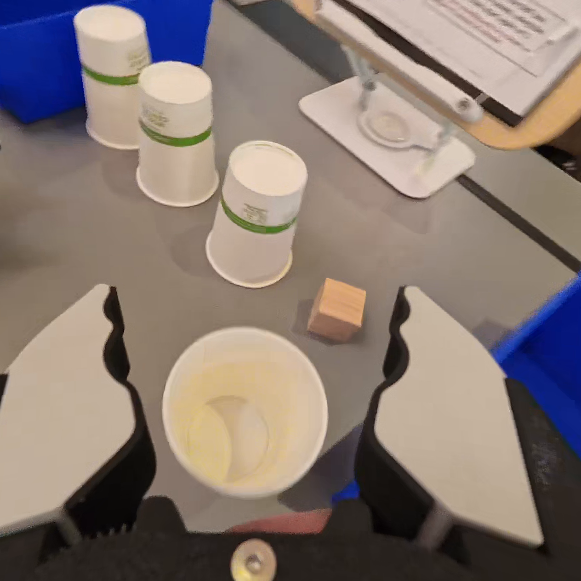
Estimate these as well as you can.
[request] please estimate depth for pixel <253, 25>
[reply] Its depth is about 0.635 meters.
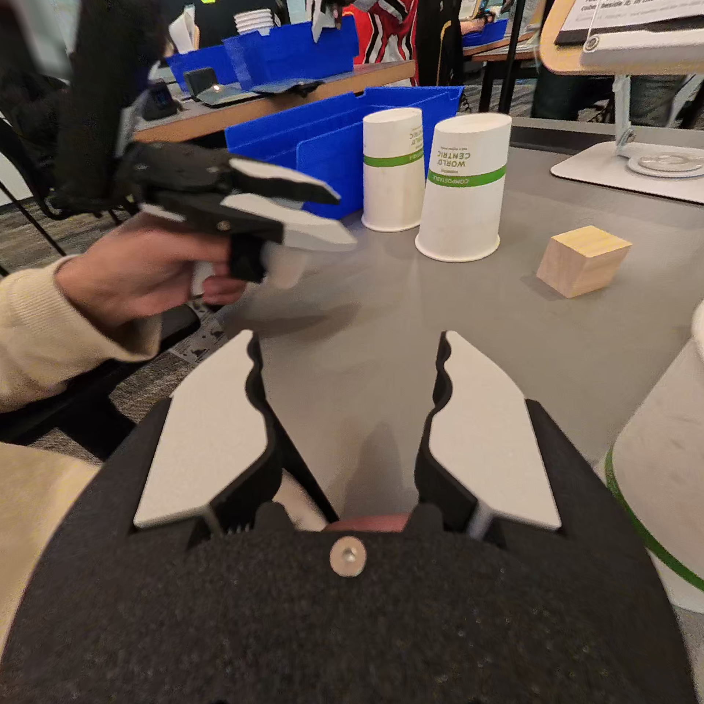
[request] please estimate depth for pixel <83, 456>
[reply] Its depth is about 1.072 meters.
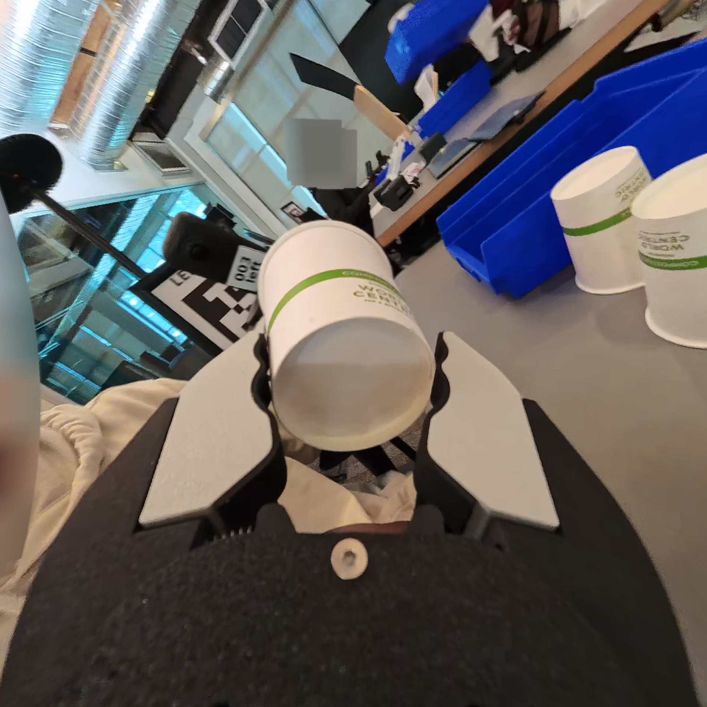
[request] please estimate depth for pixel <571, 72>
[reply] Its depth is about 0.582 meters.
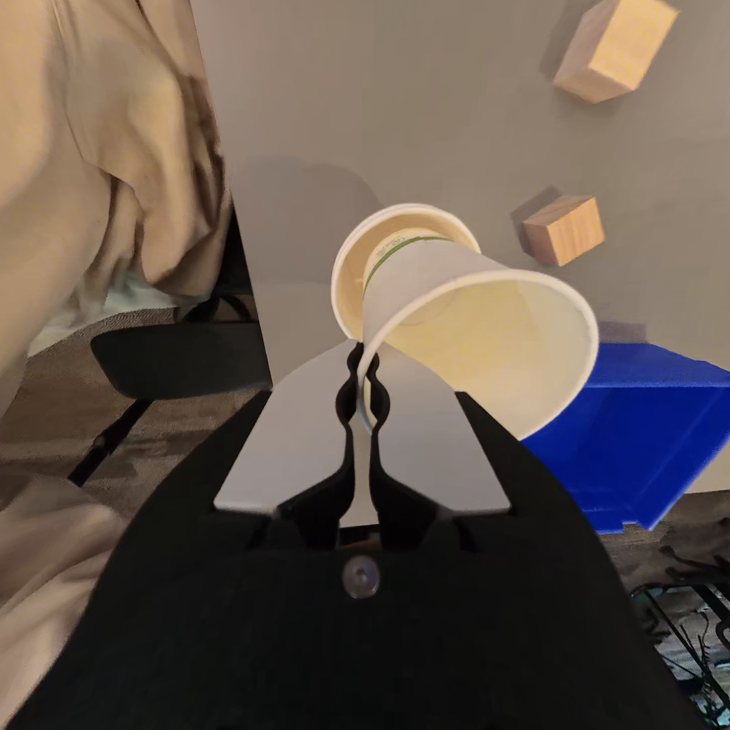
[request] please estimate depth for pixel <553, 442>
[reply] Its depth is about 0.424 meters.
